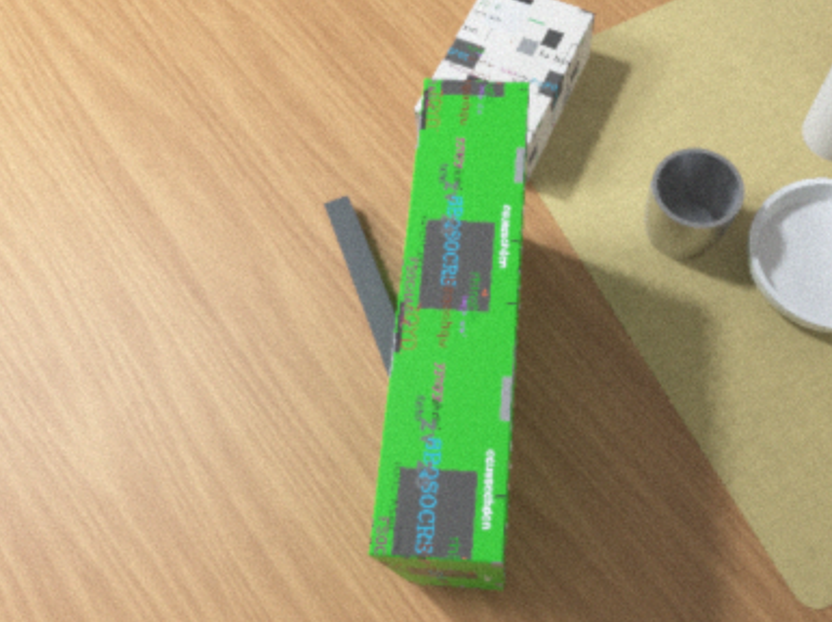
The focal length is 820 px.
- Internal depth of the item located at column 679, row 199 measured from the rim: 55 mm
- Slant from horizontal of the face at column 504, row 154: 0°
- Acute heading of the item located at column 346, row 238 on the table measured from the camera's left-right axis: 70°
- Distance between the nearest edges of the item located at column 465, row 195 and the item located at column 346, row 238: 9 mm
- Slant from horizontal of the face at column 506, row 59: 0°
